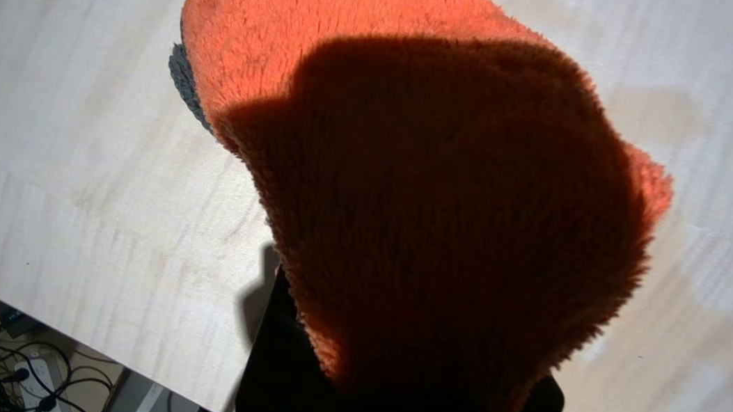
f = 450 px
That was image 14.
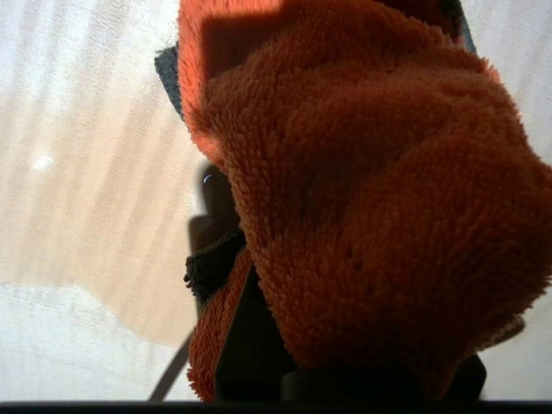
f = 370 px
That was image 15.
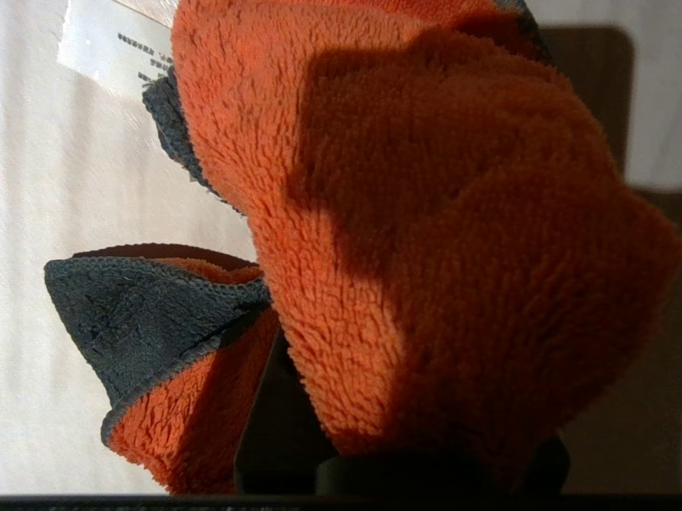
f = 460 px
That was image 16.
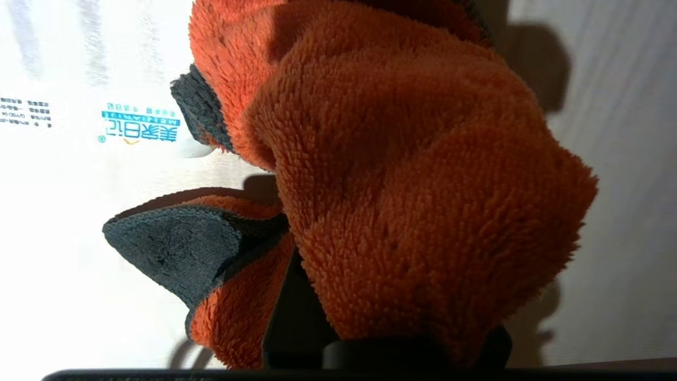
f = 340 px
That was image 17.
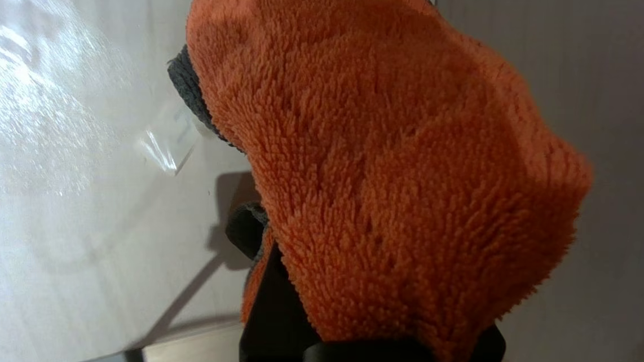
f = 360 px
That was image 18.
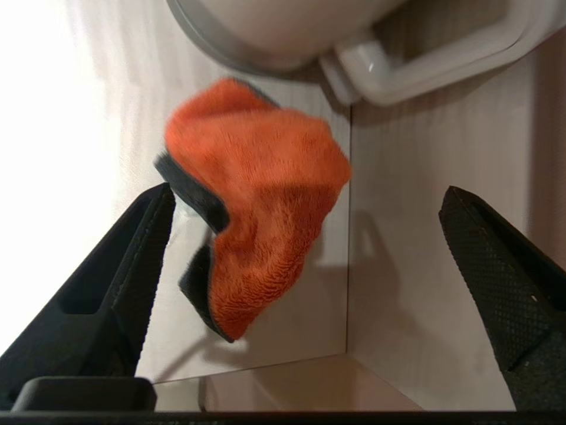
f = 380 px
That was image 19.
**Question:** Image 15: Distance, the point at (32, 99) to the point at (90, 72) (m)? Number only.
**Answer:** 0.023

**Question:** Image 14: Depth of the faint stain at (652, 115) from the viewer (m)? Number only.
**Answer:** 0.220

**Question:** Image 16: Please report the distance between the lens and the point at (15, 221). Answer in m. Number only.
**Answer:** 0.135

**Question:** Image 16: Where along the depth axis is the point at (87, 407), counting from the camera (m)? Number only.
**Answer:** 0.156

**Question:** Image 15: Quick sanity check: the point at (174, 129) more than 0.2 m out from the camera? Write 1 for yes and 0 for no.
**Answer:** 0

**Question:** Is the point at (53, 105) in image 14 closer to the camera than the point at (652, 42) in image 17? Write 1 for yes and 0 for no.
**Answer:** 0

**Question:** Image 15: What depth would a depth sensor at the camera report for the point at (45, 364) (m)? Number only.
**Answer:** 0.171

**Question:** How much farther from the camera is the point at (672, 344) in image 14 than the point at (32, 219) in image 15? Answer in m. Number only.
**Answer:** 0.090

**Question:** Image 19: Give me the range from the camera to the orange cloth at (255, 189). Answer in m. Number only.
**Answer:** 0.216

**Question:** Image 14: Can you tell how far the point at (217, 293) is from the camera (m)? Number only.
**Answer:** 0.237

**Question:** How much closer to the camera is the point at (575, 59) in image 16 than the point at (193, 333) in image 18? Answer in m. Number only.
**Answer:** 0.088

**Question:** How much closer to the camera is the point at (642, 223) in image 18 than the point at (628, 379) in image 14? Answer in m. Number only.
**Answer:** 0.118

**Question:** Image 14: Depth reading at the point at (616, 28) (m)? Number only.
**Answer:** 0.217

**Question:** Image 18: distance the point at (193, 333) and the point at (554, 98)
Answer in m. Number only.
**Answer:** 0.212

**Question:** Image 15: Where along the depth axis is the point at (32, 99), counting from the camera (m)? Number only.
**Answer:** 0.125

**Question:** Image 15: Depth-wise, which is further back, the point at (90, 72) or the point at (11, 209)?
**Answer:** point at (11, 209)

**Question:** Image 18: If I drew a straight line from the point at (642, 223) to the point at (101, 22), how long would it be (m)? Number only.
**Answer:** 0.216

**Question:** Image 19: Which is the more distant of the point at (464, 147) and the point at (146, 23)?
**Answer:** point at (146, 23)

